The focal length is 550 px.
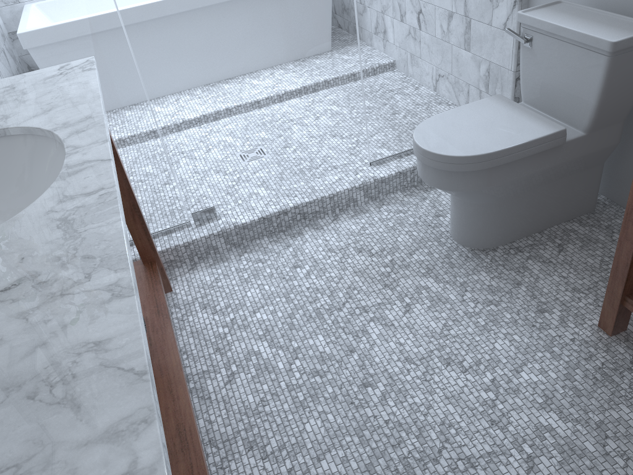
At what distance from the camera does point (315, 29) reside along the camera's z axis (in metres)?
5.00

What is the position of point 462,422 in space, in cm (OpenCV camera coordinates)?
(40, 51, 150)

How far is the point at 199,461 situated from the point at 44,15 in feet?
16.8

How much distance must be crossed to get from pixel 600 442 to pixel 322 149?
3.14m

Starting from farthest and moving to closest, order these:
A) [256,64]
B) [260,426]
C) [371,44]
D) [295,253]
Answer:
[371,44]
[256,64]
[295,253]
[260,426]

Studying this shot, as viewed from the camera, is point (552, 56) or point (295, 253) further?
point (295, 253)

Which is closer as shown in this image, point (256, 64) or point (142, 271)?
point (142, 271)

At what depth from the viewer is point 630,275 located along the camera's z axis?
4.99ft

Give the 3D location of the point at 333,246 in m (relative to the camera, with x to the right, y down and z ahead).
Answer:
(0.07, 0.04, 2.21)

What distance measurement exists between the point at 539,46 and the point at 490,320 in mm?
968

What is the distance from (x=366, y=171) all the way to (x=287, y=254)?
54 centimetres

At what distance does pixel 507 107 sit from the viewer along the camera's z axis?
1.96m

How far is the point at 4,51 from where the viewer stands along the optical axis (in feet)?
16.1

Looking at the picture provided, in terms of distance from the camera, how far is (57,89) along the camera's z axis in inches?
59.2

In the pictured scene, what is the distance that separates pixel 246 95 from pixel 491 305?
3315 mm

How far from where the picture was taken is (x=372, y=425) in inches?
60.3

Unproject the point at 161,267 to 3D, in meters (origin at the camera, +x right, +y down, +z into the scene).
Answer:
(-0.58, 0.11, 2.05)

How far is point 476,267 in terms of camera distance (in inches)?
78.3

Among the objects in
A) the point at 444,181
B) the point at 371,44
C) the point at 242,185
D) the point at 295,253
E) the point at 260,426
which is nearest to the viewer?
the point at 260,426

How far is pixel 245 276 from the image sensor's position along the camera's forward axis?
6.98 feet

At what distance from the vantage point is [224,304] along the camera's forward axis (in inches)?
79.5

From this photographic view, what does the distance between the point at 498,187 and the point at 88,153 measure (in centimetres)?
129

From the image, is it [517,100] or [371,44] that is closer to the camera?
[517,100]
